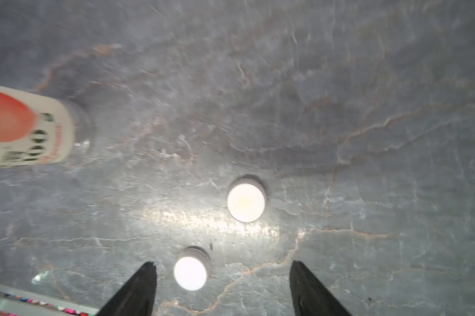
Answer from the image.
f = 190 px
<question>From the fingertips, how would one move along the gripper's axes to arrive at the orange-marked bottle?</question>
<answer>left by 16 cm, up by 5 cm, forward by 7 cm</answer>
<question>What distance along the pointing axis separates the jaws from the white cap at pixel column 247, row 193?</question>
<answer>9 cm</answer>
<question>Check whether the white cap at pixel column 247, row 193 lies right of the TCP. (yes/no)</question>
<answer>yes</answer>
